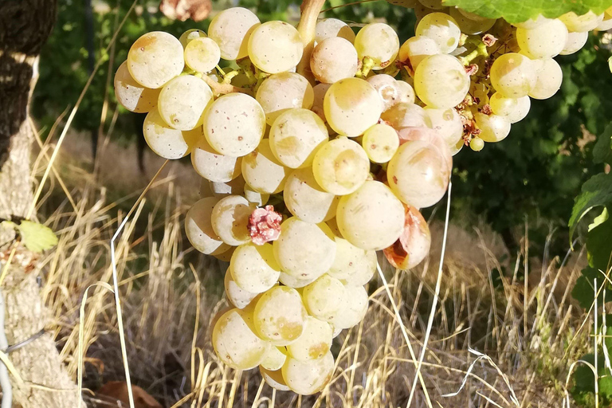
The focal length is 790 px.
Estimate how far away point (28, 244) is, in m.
0.31
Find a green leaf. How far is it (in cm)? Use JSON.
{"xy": [37, 236], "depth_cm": 31.0}
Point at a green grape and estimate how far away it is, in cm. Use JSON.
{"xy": [370, 217], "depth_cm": 19.4}
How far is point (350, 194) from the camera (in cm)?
20.0
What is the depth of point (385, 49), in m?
0.22
